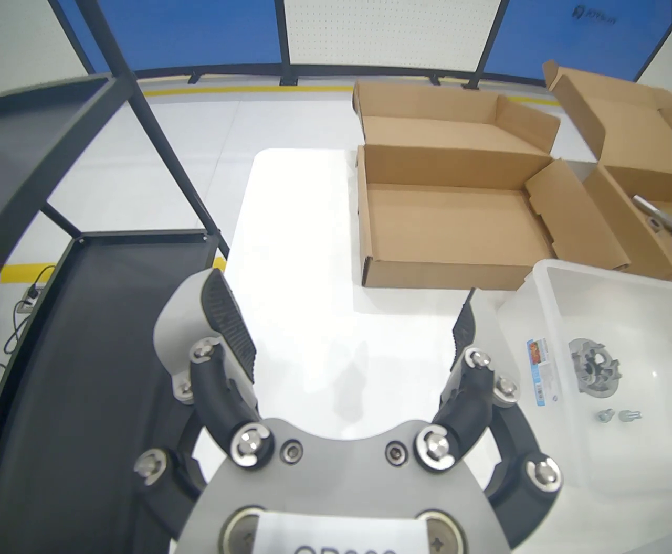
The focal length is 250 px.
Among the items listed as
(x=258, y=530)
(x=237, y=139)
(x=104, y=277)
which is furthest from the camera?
(x=237, y=139)

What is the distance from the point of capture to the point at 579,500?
8.51 inches

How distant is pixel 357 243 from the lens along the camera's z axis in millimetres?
362

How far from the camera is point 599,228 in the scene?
30.4cm

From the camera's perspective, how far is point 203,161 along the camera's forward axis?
1294 mm

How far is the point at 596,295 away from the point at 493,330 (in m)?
0.310

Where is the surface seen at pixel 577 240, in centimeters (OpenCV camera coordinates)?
(33.7, -5.3, 32.5)

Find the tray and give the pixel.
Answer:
[545,273]

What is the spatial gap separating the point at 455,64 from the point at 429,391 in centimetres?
248.7

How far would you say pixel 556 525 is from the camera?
207mm

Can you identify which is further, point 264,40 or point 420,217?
point 264,40

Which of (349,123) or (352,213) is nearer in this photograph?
(352,213)

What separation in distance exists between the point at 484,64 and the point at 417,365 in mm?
2466

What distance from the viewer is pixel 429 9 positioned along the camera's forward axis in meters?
1.568

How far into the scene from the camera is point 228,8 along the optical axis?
5.053 feet

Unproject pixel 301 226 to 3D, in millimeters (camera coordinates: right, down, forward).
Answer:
(-45, -78, 374)

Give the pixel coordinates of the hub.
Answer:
(595, 366)

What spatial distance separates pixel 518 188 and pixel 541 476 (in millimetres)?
510

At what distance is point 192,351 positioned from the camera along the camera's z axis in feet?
0.282
